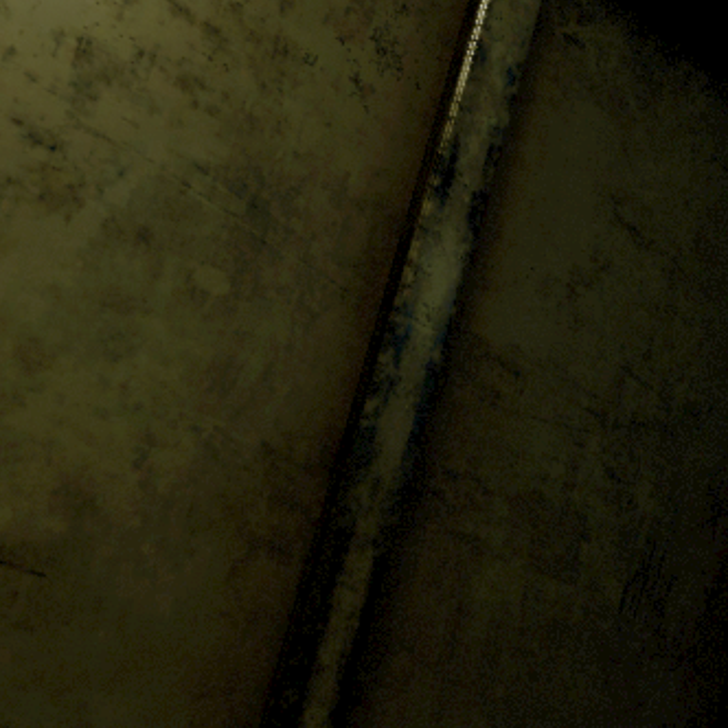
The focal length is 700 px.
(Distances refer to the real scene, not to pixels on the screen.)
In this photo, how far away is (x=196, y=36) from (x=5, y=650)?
1174mm

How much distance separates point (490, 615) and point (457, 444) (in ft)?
1.25

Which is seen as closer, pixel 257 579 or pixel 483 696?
pixel 257 579

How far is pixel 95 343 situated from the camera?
128 cm

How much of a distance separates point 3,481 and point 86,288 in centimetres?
37

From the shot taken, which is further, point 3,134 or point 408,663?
point 408,663

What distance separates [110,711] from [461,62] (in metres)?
1.45

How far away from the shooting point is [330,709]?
124 cm

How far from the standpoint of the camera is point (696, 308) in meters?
1.80

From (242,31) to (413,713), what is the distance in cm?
141

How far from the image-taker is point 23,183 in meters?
1.28

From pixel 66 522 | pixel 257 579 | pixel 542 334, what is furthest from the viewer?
pixel 542 334

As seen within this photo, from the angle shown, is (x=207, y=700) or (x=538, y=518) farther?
(x=538, y=518)

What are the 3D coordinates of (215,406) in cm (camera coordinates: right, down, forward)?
(-28, 9, 134)

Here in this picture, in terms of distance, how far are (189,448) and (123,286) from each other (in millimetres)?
316

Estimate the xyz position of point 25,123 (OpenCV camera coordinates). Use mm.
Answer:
(-589, -407, 1300)

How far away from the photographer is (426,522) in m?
1.45

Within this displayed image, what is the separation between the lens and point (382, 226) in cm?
152

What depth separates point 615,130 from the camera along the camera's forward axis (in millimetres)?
1784

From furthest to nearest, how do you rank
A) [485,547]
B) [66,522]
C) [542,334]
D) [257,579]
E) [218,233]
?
1. [542,334]
2. [485,547]
3. [218,233]
4. [257,579]
5. [66,522]

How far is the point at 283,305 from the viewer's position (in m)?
1.42

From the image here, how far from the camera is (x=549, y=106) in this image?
1722 millimetres

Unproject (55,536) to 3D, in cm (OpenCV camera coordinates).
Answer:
(-54, 30, 120)
